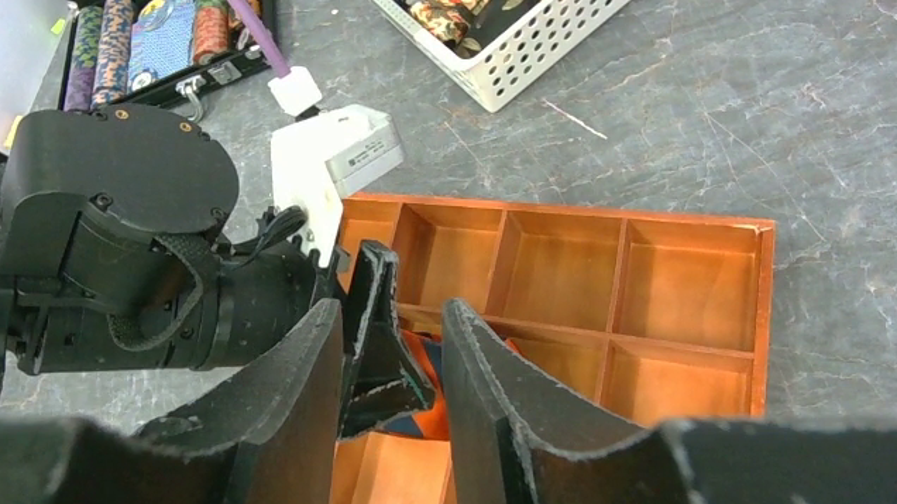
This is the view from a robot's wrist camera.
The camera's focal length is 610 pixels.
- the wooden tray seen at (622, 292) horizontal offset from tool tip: Right 15.8 centimetres
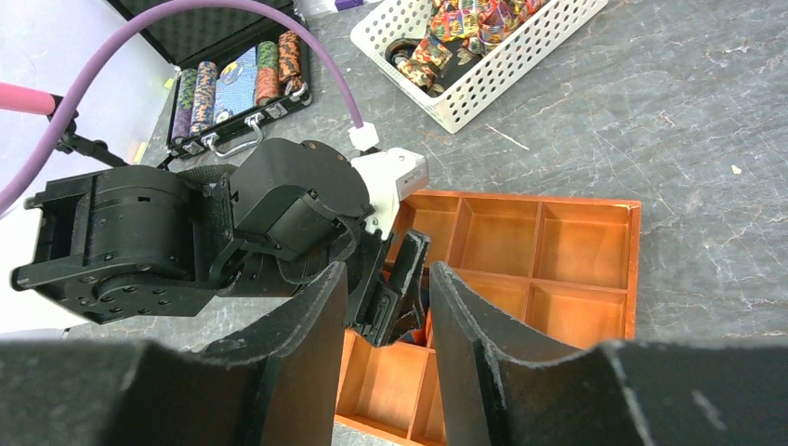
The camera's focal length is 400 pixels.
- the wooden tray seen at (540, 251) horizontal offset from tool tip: Right 15.8 centimetres
